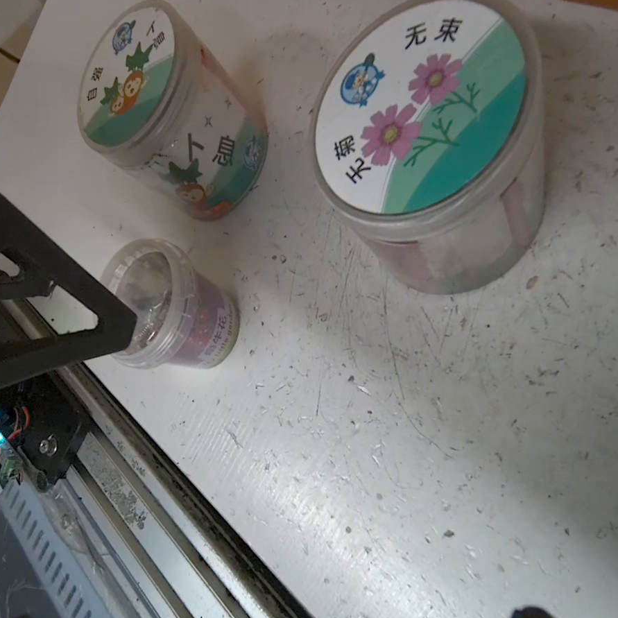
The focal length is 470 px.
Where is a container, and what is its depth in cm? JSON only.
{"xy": [167, 119], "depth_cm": 24.9}
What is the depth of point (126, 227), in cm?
37.2
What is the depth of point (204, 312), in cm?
26.6
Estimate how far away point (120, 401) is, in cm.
34.9
